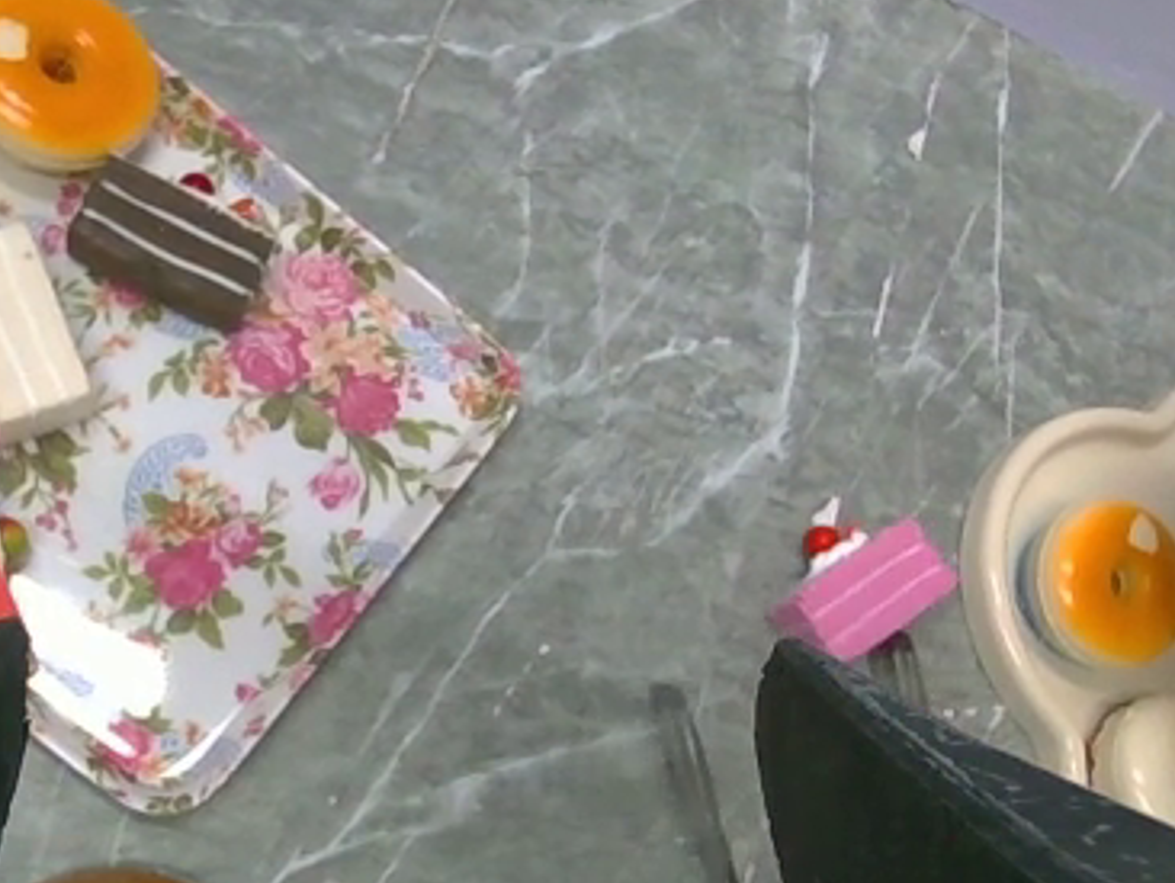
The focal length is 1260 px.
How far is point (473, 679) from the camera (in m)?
0.45
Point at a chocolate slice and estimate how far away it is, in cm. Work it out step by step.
Position in the image: (146, 236)
Edge pixels: (81, 203), (258, 287)
Apparent size = √((258 − 81)² + (287 − 203)²) = 196 px
Actual size ≈ 6.6 cm
Depth = focal length × actual size / apparent size = 1260 × 6.6 / 196 = 42.4 cm
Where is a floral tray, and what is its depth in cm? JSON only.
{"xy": [255, 476], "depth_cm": 44.7}
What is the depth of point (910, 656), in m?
0.51
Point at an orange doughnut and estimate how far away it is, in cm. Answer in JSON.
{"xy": [52, 65], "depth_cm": 44.0}
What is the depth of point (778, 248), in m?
0.54
